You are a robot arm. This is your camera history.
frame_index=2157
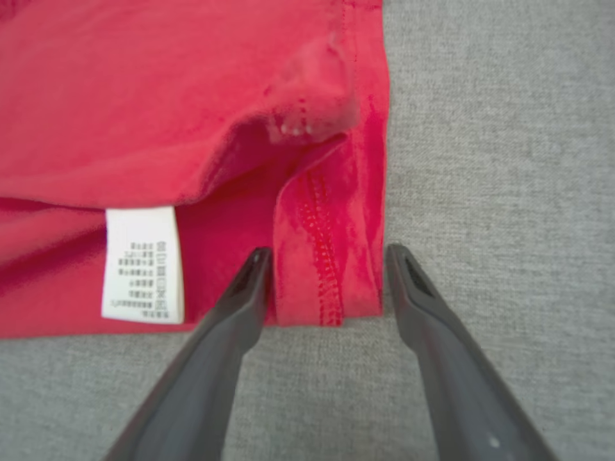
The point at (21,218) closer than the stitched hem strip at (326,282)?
No.
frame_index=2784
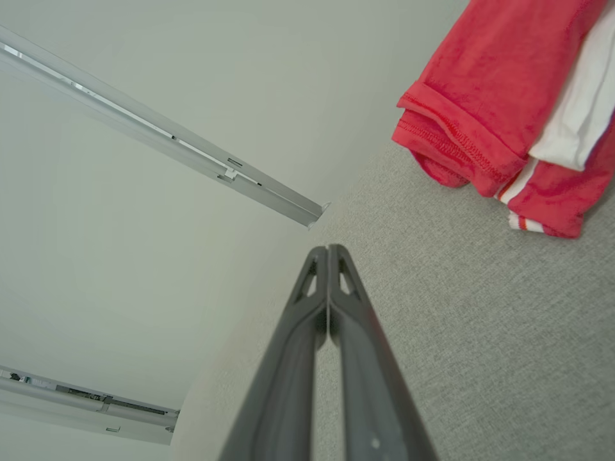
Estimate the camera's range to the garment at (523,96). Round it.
17 cm.
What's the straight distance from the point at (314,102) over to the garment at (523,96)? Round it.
58 cm.
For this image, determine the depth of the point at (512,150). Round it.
17 cm.
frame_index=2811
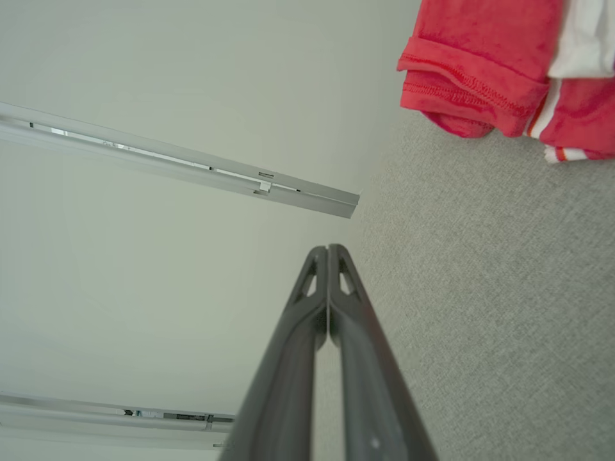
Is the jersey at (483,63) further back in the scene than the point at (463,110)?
No.
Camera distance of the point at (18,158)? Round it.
73 cm.
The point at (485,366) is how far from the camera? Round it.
17 cm.
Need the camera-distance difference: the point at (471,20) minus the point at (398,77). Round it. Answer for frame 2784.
-47 cm.
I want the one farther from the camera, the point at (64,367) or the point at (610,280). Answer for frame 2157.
The point at (64,367).
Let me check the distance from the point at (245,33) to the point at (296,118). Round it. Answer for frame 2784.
19 cm.
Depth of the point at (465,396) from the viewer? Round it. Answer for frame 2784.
17 cm.
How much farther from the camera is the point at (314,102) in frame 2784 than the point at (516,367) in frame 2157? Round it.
61 cm.
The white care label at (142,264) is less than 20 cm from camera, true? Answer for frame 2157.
Yes.
